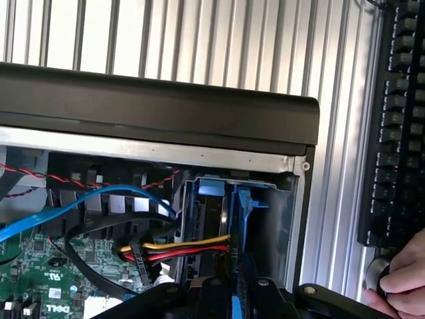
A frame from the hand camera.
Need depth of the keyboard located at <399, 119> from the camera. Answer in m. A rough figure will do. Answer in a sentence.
In camera coordinates, the keyboard located at <399, 119> has a depth of 0.29 meters.

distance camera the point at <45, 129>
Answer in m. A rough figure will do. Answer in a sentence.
In this image, the depth of the point at <45, 129> is roughly 0.15 meters.

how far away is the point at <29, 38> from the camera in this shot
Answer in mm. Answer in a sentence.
From where the picture was taken, the point at <29, 38> is about 310 millimeters away.

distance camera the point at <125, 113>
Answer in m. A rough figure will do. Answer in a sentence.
Measured from the camera, the point at <125, 113> is 0.15 meters away.

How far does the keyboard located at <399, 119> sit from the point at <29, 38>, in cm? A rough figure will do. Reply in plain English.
Straight-line distance, the point at <29, 38> to the keyboard located at <399, 119>: 44 centimeters.

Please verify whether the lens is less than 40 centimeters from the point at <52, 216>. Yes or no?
yes

